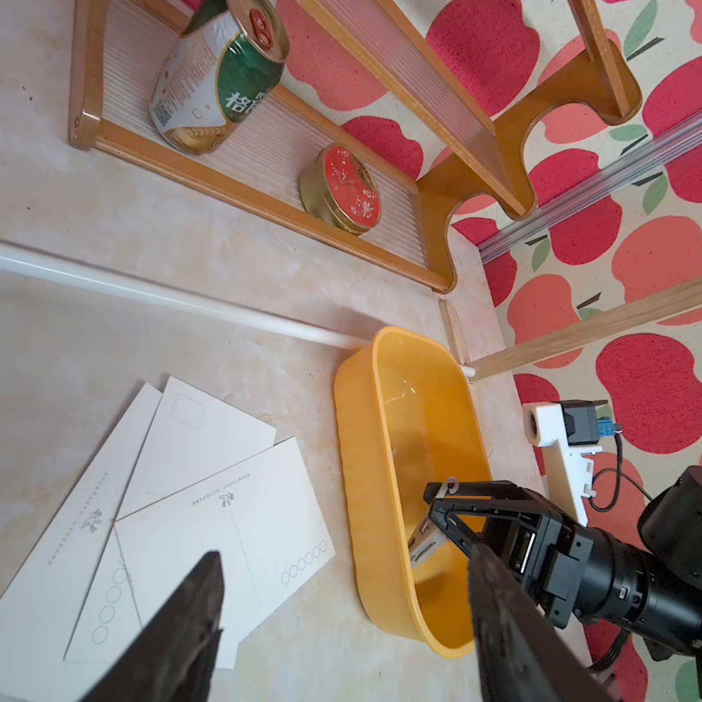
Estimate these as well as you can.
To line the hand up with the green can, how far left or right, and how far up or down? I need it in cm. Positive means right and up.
[-7.7, 12.7]
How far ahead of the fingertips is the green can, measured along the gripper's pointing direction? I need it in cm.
25.2
